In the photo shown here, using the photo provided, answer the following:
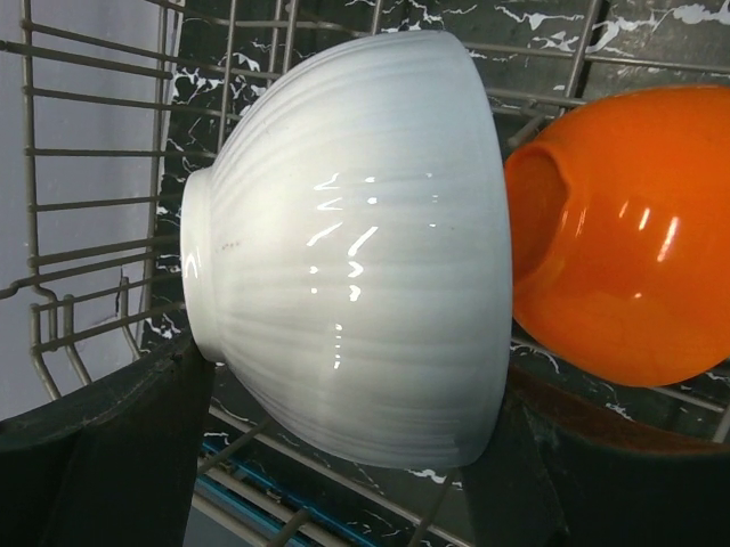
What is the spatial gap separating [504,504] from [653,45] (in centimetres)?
25.0

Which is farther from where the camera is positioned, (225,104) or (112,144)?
(112,144)

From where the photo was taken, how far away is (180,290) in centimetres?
42.3

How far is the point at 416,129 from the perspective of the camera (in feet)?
0.288

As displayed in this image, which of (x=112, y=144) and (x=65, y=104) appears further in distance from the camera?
(x=112, y=144)

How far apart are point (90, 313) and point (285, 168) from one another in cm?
40.0

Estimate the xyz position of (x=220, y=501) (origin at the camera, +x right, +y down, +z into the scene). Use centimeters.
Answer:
(-11.7, 18.5, 38.8)

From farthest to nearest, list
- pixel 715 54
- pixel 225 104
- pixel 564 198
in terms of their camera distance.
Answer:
1. pixel 225 104
2. pixel 715 54
3. pixel 564 198

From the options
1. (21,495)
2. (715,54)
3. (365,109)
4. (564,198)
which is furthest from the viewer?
(715,54)

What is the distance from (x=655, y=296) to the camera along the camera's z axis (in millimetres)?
161

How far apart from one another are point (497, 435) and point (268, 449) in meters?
0.352

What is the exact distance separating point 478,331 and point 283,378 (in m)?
0.040

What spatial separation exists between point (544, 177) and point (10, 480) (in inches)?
6.84

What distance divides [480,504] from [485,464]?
0.44 inches

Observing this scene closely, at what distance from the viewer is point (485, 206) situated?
0.276ft

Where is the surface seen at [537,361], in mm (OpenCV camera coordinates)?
(104, 53, 302)

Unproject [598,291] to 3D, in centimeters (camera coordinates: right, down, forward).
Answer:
(7.7, 0.6, 16.8)

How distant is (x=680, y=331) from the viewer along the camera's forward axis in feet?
0.530

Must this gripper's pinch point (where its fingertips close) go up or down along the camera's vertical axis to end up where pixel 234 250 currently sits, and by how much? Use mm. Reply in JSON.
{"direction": "up", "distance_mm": 24}

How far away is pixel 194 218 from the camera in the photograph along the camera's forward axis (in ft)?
0.354

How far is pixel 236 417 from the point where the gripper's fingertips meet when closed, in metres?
0.311

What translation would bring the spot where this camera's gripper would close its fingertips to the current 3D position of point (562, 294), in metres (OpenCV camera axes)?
(0.079, -0.012, 0.025)

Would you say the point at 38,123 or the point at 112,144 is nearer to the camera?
the point at 38,123

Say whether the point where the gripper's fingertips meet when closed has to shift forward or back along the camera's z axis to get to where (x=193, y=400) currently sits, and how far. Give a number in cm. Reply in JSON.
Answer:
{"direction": "back", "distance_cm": 2.7}

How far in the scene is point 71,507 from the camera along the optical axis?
0.065m

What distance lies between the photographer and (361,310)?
88 millimetres

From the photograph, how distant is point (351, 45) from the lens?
105 mm
